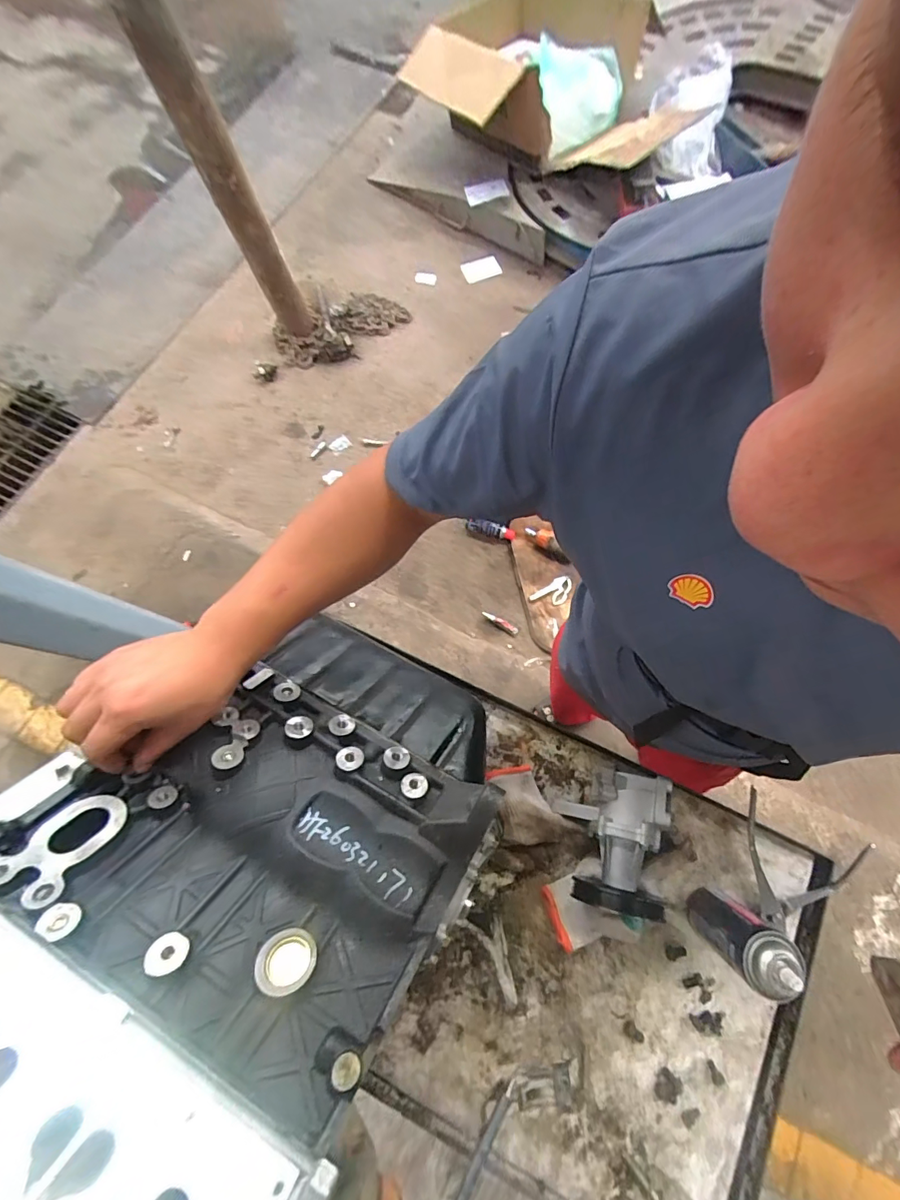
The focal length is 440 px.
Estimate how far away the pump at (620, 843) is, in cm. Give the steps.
Edge pixels: (621, 771), (622, 919)
Real span ≈ 18.1 cm
Apparent span = √((622 - 621)² + (919 - 771)²) = 148 px
Distance = focal length × real span / apparent span = 440 × 18.1 / 148 = 53.8 cm
